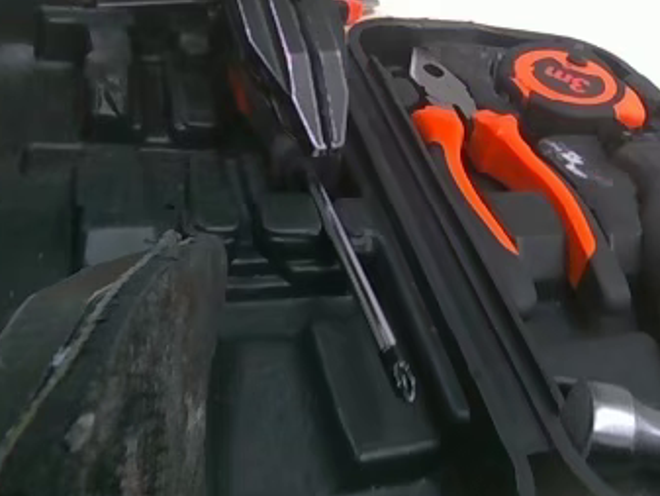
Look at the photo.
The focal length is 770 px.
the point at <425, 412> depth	190mm.
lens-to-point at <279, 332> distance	211mm.
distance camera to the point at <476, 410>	181mm.
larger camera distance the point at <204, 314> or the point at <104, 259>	The point at <104, 259>.
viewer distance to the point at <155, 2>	294mm.
